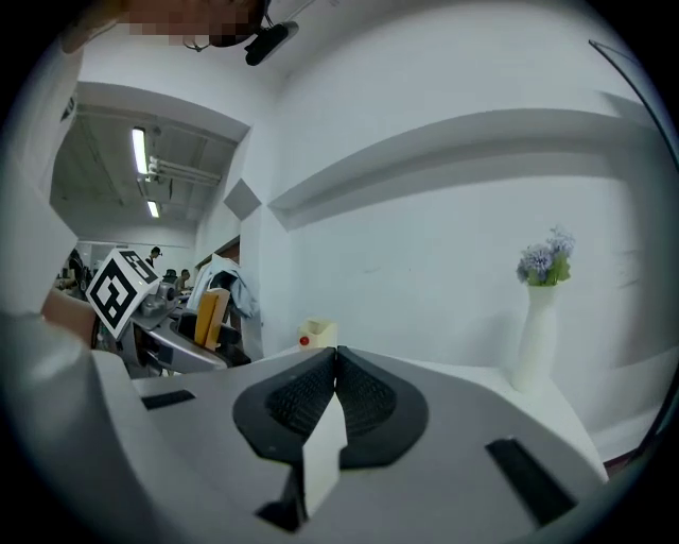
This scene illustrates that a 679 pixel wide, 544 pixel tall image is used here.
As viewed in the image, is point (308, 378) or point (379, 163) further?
point (379, 163)

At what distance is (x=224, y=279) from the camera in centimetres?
63.1

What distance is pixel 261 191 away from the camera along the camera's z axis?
3.003 ft

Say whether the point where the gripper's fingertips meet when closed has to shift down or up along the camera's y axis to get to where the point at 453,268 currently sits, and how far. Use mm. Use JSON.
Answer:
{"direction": "up", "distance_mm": 54}

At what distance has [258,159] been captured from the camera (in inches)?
34.73

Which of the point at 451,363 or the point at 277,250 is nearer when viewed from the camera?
the point at 451,363

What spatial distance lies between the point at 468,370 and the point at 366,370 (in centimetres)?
50.0

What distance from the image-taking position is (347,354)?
0.087 metres

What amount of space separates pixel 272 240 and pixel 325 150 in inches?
24.34

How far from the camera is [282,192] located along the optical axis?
2.784 ft

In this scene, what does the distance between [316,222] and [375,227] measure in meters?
0.378

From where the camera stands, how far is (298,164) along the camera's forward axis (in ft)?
2.544

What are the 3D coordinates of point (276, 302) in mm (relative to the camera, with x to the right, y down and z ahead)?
(-423, 218, 981)

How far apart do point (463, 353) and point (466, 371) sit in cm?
14.1

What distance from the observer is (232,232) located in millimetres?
1508

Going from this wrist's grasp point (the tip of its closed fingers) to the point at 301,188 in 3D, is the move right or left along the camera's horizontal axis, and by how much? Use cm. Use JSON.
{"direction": "left", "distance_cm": 21.4}

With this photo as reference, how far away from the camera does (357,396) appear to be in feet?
0.234

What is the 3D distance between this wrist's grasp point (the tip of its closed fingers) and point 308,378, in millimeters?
40

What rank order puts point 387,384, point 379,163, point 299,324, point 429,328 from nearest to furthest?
1. point 387,384
2. point 429,328
3. point 379,163
4. point 299,324

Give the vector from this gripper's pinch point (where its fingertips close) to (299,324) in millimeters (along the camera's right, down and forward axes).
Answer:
(-258, 301, 855)

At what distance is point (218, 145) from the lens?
1.820m

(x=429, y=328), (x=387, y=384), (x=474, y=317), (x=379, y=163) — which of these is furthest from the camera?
(x=379, y=163)

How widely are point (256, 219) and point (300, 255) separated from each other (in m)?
0.405

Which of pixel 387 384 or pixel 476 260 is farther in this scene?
pixel 476 260

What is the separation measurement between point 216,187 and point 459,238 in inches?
146.81

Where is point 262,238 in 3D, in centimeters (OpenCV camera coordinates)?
(-49.3, -18.7, 92.7)

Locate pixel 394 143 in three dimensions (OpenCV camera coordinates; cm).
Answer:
(20.1, -47.7, 50.5)
